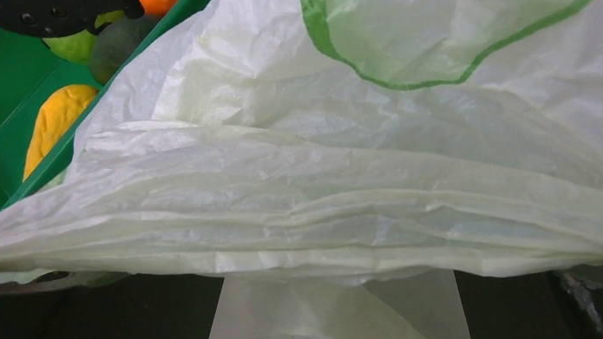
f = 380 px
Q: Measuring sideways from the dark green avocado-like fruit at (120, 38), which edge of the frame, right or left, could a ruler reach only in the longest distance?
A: right
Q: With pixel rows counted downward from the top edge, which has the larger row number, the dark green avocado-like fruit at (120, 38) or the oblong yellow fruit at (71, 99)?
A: the oblong yellow fruit
